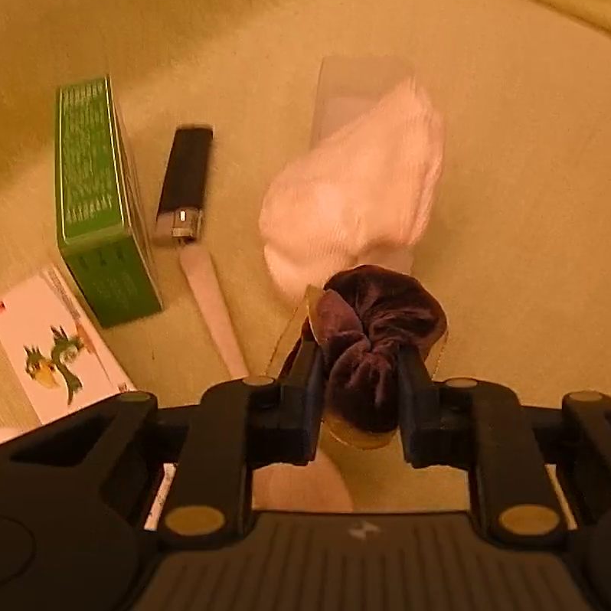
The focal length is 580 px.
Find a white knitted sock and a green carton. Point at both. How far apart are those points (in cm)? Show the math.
White knitted sock: pixel (356, 199), depth ≈ 21.8 cm
Green carton: pixel (99, 199), depth ≈ 21.1 cm
Offset across the image ≈ 10.1 cm
Depth offset = 21.8 − 21.1 = 0.7 cm
Straight-line distance = √(offset across the image² + depth offset²) = √(10.1² + 0.7²) = 10.1 cm
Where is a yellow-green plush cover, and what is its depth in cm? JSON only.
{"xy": [570, 230], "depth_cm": 28.8}
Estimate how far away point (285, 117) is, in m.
0.337
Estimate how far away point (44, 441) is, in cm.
7.7
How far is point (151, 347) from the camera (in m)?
0.233
